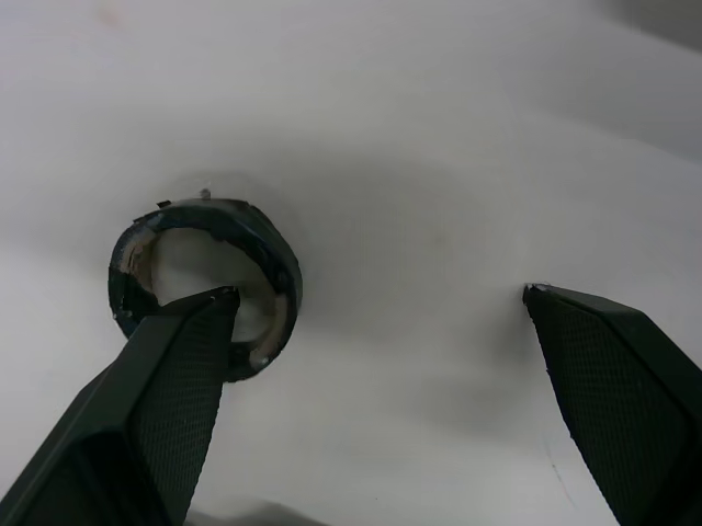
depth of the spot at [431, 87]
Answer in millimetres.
90
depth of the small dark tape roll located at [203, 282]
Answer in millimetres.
105
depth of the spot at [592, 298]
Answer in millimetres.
86
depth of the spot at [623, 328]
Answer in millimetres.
71
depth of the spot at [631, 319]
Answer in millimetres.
73
